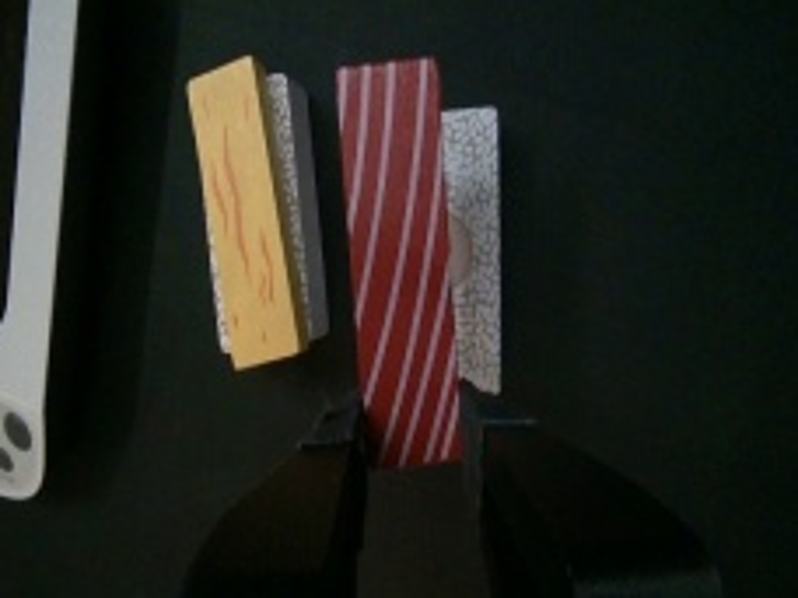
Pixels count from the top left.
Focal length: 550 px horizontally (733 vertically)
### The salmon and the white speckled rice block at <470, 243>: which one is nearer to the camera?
salmon

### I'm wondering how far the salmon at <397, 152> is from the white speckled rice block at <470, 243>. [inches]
2.2

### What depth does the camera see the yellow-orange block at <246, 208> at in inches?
7.2

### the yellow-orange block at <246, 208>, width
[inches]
1.0

